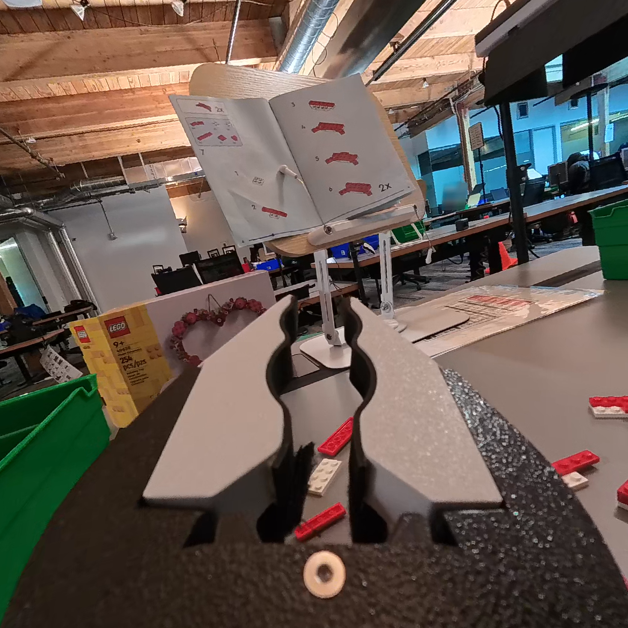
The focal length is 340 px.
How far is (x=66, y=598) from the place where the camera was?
0.159ft

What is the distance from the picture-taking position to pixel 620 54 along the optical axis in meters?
0.616

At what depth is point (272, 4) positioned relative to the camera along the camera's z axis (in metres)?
3.994

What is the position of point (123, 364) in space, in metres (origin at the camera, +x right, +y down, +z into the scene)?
(-0.209, 0.059, 0.384)

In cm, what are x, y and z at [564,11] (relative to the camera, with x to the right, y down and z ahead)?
(34.6, -41.2, 49.7)

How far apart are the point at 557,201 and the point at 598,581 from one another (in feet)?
10.691

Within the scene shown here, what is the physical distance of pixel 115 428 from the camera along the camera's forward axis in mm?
425

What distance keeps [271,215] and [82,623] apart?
379 mm

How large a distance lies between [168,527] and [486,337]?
0.423 metres

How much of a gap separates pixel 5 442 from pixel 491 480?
0.339 m

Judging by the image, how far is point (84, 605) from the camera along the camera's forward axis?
4.7 centimetres

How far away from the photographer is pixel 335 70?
421.2 centimetres

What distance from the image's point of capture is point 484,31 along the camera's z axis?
605 millimetres

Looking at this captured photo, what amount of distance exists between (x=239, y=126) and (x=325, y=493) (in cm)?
38.7

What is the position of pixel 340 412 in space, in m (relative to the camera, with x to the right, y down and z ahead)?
(0.027, 0.097, 0.325)

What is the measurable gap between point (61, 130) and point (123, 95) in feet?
3.011

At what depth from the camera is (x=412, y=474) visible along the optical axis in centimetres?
6.5

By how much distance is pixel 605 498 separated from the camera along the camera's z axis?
0.553 feet
